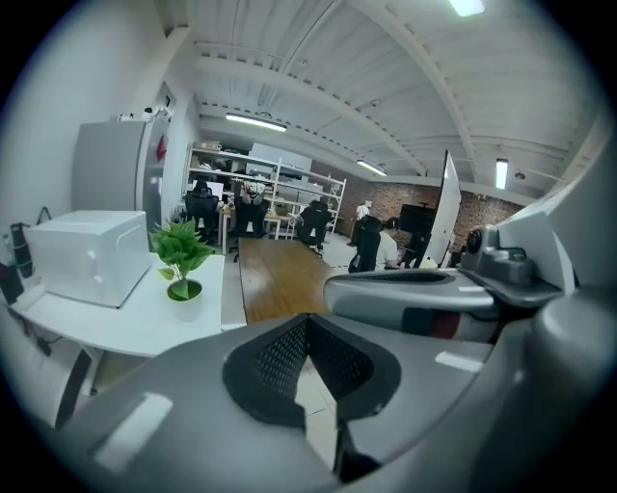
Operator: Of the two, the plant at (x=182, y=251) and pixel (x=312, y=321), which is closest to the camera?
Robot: Pixel (x=312, y=321).
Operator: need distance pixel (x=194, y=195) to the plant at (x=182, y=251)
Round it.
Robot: 2.13 metres.
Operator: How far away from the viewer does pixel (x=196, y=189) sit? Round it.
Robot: 1.86 metres.
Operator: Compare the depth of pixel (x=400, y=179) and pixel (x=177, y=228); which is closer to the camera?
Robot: Pixel (x=177, y=228).
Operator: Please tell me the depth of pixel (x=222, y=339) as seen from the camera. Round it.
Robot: 0.06 metres.
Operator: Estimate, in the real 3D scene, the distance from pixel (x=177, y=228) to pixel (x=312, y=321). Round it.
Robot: 0.37 metres.
